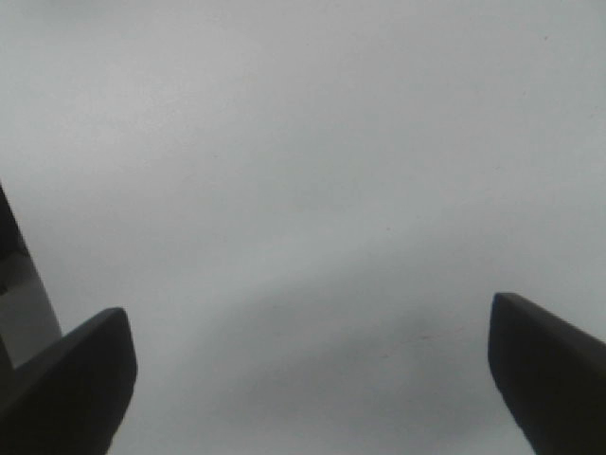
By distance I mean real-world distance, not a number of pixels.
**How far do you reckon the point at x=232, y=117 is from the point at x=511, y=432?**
~0.208 m

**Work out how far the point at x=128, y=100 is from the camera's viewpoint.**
~0.223 m

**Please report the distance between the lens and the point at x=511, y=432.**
~0.239 m

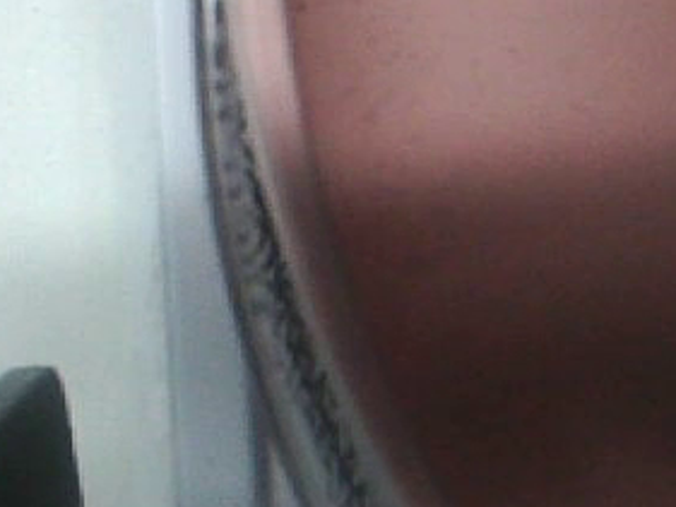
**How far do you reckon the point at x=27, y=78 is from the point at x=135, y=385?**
~0.045 m

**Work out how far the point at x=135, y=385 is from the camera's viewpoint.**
~0.171 m

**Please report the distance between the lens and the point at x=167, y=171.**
~0.122 m

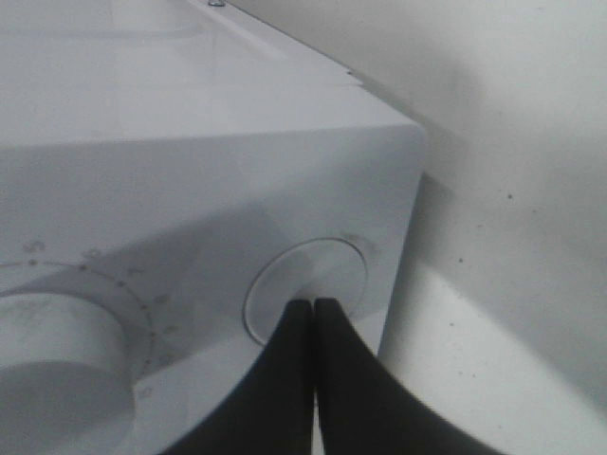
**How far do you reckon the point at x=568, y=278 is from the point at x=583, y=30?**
~0.053 m

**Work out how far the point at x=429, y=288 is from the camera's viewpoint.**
~0.152 m

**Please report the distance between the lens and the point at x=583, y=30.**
~0.098 m

